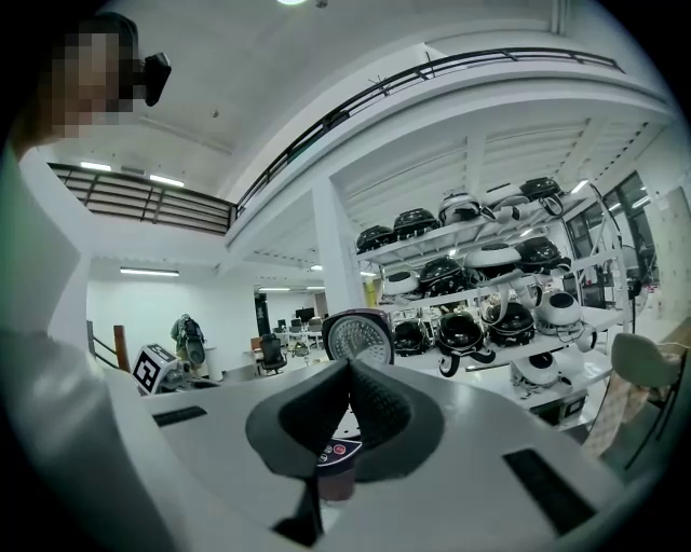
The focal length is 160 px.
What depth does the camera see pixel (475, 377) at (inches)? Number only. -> 44.8
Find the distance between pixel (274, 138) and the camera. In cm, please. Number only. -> 270.4
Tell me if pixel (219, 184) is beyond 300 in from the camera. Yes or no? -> No
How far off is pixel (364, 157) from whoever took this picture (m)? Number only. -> 1.188
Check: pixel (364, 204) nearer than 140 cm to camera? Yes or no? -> No
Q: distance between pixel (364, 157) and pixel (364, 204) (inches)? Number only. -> 46.3
